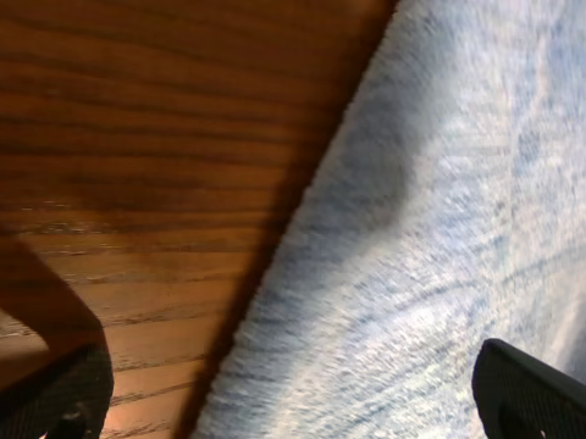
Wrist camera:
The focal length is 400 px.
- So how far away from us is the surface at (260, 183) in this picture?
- 11.1cm
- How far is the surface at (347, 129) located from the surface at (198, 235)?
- 5.6cm
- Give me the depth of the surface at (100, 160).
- 8.7cm
